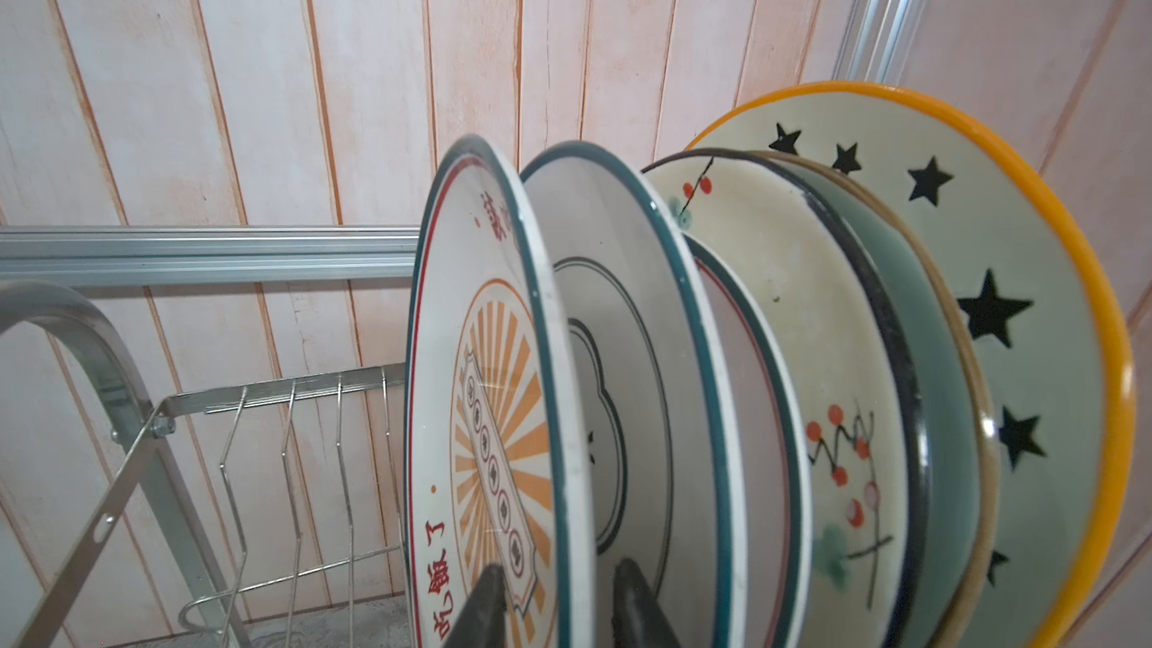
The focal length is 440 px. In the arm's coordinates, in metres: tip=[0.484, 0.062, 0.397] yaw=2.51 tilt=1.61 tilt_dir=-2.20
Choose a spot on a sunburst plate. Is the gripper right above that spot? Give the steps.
Sunburst plate: pixel (497, 425)
Going straight down, the gripper lands at: (552, 586)
Error right in the image ≈ -0.018 m
Error up in the image ≈ 0.062 m
Image right, in the arm's axes = (cos(yaw), sin(yaw)) = (cos(2.51), sin(2.51)) = (-0.807, 0.590)
Image up, in the arm's axes = (-sin(yaw), cos(yaw)) = (-0.590, -0.807)
Move = error right × image right + error up × image up = -0.018 × (-0.807, 0.590) + 0.062 × (-0.590, -0.807) = (-0.022, -0.061) m
Goal = tip + move = (0.484, 0.062) + (-0.022, -0.061) = (0.462, 0.001) m
Length of the move = √((-0.022)² + (-0.061)²) = 0.065 m
Lined up (within 0.02 m)? 0.065 ≥ 0.02, so no
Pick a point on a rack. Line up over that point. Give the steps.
Rack: pixel (36, 304)
Going straight down, the gripper lands at: (552, 586)
Error right in the image ≈ -0.179 m
Error up in the image ≈ 0.081 m
Image right, in the arm's axes = (cos(yaw), sin(yaw)) = (cos(2.51), sin(2.51)) = (-0.807, 0.590)
Image up, in the arm's axes = (-sin(yaw), cos(yaw)) = (-0.590, -0.807)
Move = error right × image right + error up × image up = -0.179 × (-0.807, 0.590) + 0.081 × (-0.590, -0.807) = (0.097, -0.171) m
Goal = tip + move = (0.484, 0.062) + (0.097, -0.171) = (0.581, -0.109) m
Length of the move = √(0.097² + (-0.171)²) = 0.197 m
Already lined up (within 0.02 m)? 0.197 ≥ 0.02, so no
